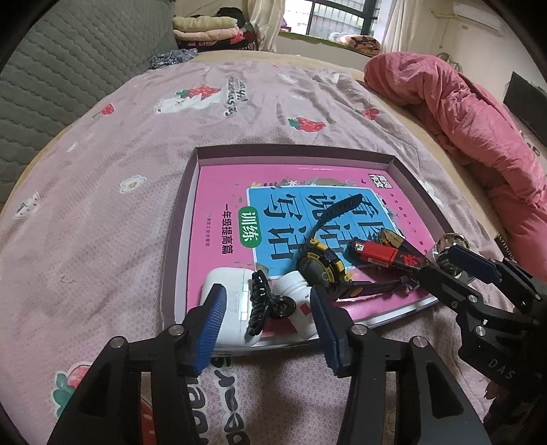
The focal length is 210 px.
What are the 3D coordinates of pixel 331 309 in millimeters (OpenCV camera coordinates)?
(29, 35, 91)

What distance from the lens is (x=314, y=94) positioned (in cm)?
42.4

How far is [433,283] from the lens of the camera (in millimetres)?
132

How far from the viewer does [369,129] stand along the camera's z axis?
0.396 m

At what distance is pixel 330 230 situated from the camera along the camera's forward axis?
204 mm

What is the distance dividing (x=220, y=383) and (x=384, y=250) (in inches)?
6.75

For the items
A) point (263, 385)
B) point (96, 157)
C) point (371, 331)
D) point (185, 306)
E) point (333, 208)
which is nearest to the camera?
point (371, 331)

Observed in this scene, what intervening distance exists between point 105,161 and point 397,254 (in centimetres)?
38.9

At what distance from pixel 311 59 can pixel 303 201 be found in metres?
1.472

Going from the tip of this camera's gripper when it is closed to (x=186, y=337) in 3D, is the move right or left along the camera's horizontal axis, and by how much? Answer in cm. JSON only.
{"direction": "left", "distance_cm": 3.3}

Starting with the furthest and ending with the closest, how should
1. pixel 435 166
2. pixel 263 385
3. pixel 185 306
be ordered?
pixel 435 166
pixel 185 306
pixel 263 385

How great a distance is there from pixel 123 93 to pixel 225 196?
53.5 centimetres

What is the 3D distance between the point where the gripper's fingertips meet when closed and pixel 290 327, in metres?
0.033

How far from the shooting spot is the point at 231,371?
0.401 feet

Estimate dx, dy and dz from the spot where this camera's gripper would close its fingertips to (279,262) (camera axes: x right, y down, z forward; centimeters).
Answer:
(0.8, -1.1, 4.7)

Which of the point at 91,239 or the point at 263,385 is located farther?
the point at 91,239

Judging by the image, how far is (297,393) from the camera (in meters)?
0.118

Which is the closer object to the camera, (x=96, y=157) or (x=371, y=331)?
(x=371, y=331)

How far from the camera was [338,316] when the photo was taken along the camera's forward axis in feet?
0.284

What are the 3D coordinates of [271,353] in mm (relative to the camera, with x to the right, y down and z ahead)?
(1, 84, 133)

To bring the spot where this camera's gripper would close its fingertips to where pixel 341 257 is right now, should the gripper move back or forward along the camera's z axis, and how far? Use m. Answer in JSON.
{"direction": "forward", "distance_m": 0.055}

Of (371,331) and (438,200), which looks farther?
(438,200)

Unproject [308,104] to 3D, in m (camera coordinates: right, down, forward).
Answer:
(0.085, -0.293, 0.405)

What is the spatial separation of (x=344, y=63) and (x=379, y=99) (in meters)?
2.129

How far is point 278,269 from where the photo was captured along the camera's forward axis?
17.3cm

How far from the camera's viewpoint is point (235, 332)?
4.68 inches

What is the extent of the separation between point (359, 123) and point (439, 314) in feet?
1.375
